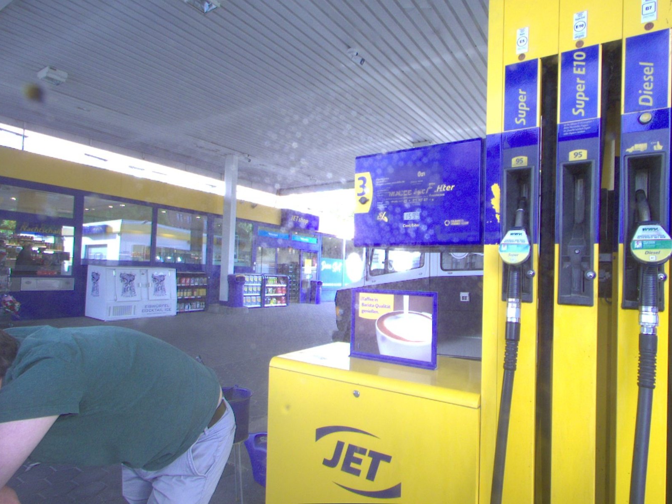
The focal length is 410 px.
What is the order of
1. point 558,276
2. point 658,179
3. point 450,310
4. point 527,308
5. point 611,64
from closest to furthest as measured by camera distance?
point 658,179, point 611,64, point 558,276, point 527,308, point 450,310

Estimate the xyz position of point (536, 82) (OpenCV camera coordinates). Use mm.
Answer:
(657, -523, 1311)

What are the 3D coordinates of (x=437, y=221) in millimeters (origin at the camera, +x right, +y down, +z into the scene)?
(389, -106, 1502)

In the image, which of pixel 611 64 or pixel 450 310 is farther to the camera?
pixel 450 310

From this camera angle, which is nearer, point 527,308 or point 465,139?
point 465,139

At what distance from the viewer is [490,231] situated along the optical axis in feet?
3.85

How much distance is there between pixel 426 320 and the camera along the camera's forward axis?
5.59 metres

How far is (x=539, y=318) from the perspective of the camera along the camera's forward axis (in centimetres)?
470

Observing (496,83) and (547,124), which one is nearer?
(496,83)

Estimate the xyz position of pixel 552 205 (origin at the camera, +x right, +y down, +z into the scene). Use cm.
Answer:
(72, -14, 131)

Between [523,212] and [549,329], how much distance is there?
408 centimetres

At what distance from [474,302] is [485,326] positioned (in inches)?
12.3

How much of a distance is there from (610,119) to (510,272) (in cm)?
51

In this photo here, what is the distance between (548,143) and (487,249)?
1.30 feet

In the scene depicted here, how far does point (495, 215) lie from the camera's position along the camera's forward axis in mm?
1179

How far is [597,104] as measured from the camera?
1065 millimetres

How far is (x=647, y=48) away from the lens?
0.99 meters

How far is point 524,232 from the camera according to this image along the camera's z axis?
113 cm

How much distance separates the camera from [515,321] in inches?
192

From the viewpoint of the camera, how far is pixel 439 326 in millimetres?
5490

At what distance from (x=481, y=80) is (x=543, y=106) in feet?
0.99

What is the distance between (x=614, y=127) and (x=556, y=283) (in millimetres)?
458

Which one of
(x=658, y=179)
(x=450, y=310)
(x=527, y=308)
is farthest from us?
(x=450, y=310)
